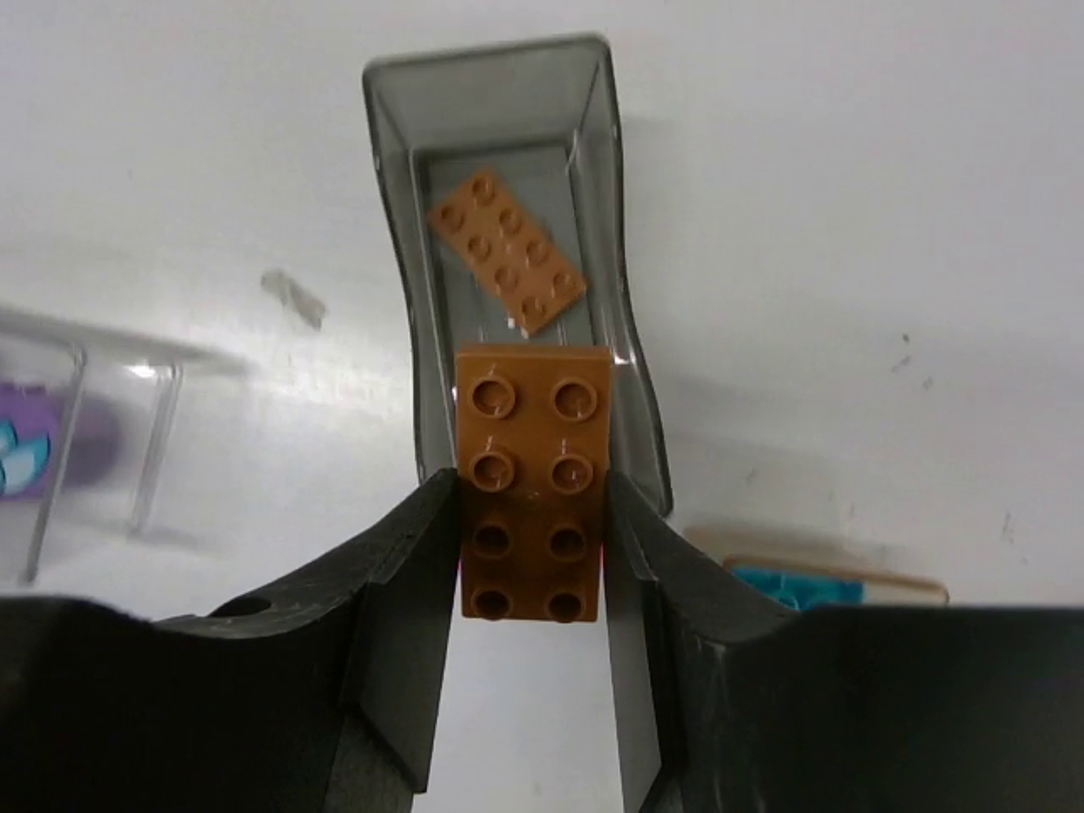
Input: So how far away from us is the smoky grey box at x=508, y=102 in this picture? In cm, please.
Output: Approximately 23.9 centimetres.
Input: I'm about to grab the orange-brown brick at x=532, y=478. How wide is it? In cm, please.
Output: Approximately 2.9 centimetres.
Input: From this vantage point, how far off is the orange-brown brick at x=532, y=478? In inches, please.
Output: Approximately 5.4 inches.
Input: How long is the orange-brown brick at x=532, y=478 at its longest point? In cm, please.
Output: Approximately 5.8 centimetres.
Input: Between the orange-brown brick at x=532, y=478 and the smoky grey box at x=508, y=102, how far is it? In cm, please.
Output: Approximately 16.1 centimetres.
